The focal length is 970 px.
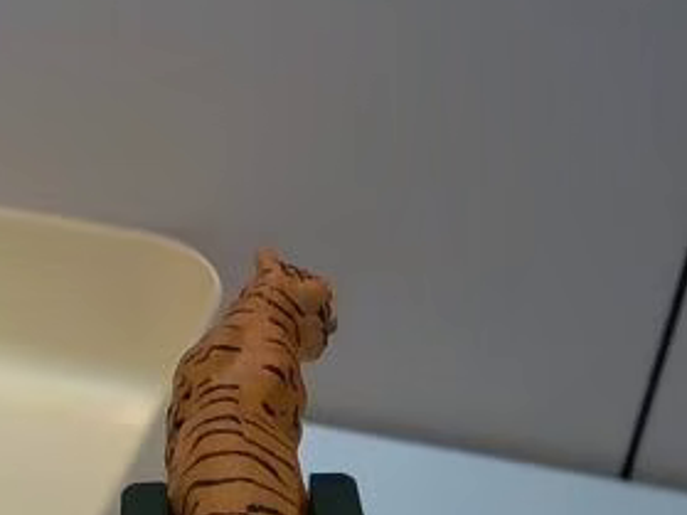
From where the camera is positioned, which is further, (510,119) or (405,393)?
(405,393)

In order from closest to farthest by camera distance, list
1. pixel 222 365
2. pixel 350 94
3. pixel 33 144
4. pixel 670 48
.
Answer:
pixel 222 365 < pixel 670 48 < pixel 350 94 < pixel 33 144

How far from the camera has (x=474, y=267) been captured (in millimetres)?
396

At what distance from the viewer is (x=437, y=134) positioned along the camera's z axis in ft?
1.226

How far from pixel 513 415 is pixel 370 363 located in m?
0.064

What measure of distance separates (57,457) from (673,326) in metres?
0.252

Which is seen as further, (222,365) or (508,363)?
(508,363)

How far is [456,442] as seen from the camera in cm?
43.7

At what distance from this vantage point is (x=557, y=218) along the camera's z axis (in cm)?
38.0

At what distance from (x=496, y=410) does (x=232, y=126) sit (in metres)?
0.165

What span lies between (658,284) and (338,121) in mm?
136

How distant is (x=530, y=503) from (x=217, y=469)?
268 millimetres

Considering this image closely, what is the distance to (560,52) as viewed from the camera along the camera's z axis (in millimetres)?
353

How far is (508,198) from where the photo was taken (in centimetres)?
38.0

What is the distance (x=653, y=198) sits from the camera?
370mm

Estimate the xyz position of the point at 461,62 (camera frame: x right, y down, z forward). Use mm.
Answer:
(41, -70, 361)

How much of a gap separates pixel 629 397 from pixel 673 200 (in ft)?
0.287

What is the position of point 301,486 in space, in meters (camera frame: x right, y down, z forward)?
(-0.007, 0.039, 0.164)

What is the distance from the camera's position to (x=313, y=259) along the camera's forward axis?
408 millimetres

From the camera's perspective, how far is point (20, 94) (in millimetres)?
396

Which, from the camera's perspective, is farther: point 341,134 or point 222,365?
point 341,134

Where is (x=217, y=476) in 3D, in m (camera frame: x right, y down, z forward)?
(-0.021, 0.036, 0.158)

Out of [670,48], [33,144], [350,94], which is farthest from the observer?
[33,144]
